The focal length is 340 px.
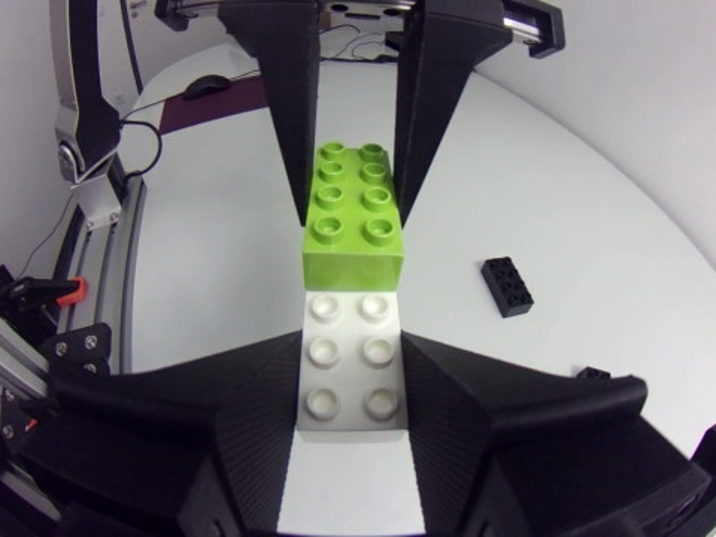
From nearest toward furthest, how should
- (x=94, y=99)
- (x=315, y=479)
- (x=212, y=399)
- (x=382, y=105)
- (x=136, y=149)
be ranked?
(x=212, y=399), (x=315, y=479), (x=94, y=99), (x=136, y=149), (x=382, y=105)

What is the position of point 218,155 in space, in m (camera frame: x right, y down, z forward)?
(-0.228, -0.182, 0.501)

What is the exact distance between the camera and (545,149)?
21.82 inches

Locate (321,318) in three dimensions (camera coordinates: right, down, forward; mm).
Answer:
(-12, 17, 113)

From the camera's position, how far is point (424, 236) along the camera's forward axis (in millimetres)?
388

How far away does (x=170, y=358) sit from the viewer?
0.28m

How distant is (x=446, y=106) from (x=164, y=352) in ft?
1.01

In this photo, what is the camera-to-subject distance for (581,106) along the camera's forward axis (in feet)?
1.92

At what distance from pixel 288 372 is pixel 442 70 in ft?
0.33

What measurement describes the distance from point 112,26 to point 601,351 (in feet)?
10.35

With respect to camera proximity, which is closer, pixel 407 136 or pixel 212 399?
pixel 212 399

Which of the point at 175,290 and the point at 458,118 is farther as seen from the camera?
the point at 458,118

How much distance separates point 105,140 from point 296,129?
0.37 meters

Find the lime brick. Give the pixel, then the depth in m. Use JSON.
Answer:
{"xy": [355, 218], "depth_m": 0.119}

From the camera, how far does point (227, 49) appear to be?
1.03 m

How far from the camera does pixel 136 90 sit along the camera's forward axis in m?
2.07

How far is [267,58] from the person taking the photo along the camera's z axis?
0.09 m

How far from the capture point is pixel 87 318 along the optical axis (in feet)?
0.82
